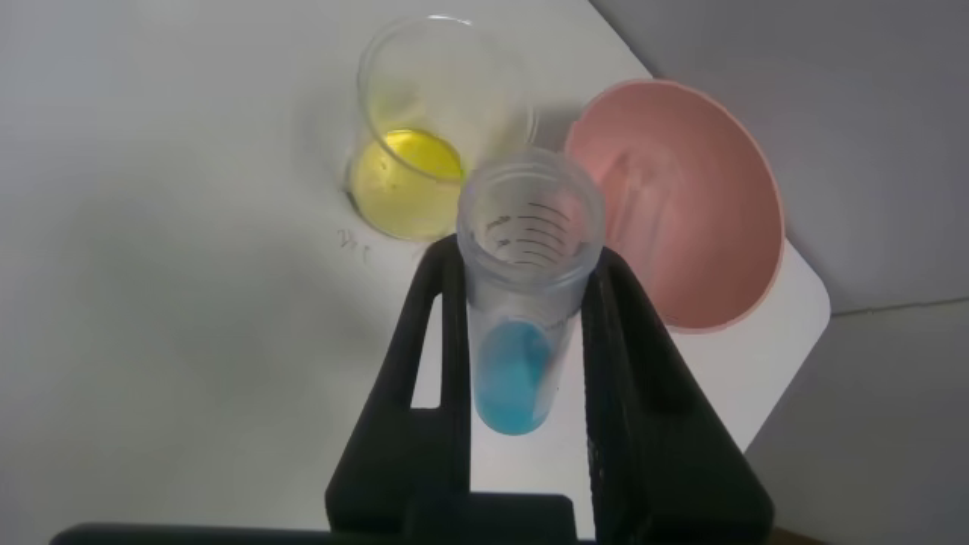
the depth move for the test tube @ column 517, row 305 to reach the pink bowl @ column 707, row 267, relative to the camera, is farther
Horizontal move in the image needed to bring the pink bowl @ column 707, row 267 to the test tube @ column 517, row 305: left.
